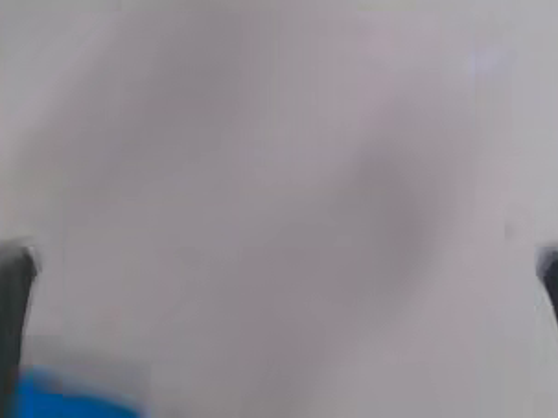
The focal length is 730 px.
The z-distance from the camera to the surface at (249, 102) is 0.179 meters.
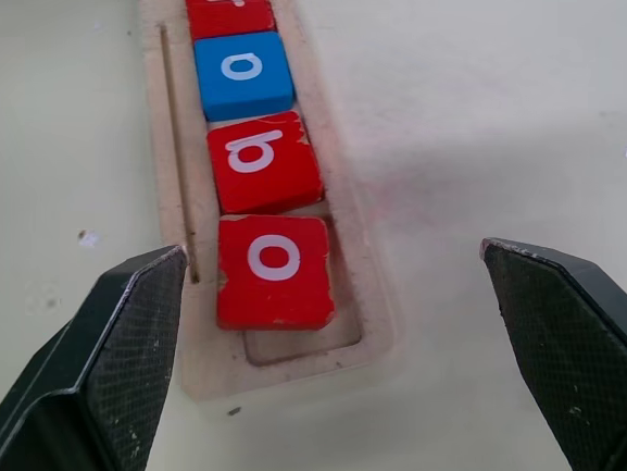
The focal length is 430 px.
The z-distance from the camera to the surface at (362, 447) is 0.112 meters.
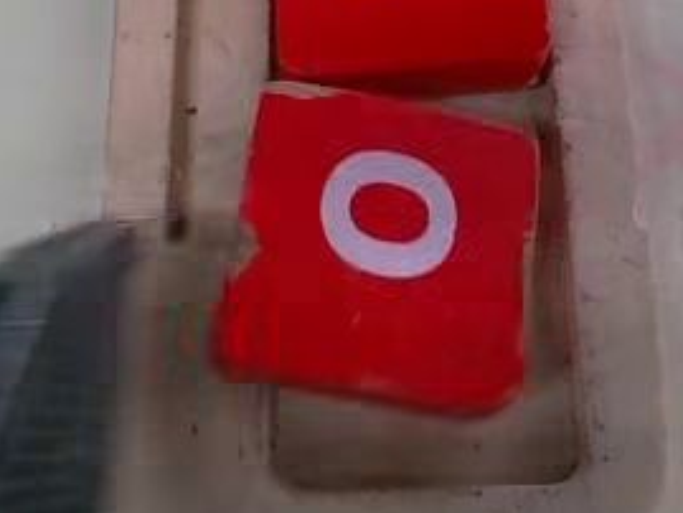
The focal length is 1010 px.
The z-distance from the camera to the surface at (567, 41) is 0.119 meters.
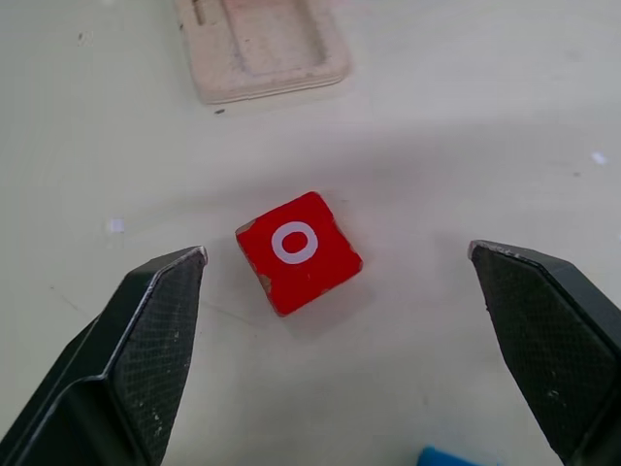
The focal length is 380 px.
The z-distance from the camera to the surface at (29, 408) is 0.054 meters.
